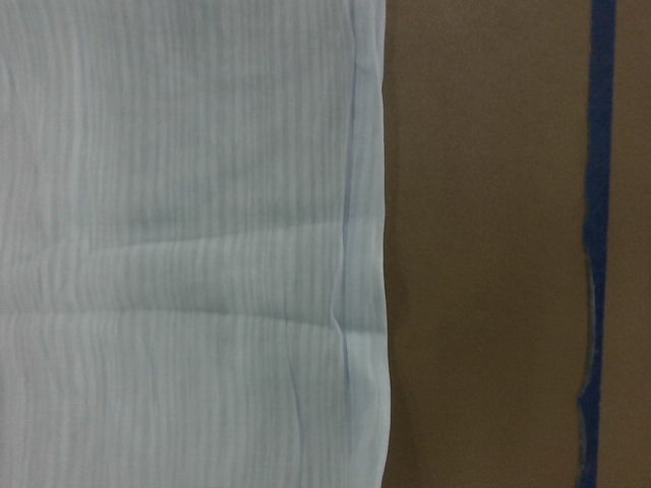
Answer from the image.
### Report the point-to-point distance between the surface at (250, 451) and the surface at (18, 433). Measure in cm. Reply in plain English.
A straight line from the surface at (250, 451) to the surface at (18, 433) would be 10.2 cm long.

### At what distance from the camera does the surface at (18, 433) appear, in cm? Reply in plain English.
The camera is separated from the surface at (18, 433) by 20.2 cm.

### From where this photo was taken, how far away is the surface at (287, 437), in cm? Reply in plain English.
The depth at the surface at (287, 437) is 19.3 cm.

### How far apart, point to point, are the surface at (287, 437) and the surface at (192, 252), in cm? Reply in plain English.
Taking depth into account, the surface at (287, 437) and the surface at (192, 252) are 8.6 cm apart.

### What is the distance between the camera and the surface at (340, 220), in cm? Reply in plain English.
Measured from the camera, the surface at (340, 220) is 19.4 cm away.

### From this vantage point, how far off is the surface at (379, 125), in cm? Reply in plain English.
Seen from the camera, the surface at (379, 125) lies at a depth of 19.5 cm.

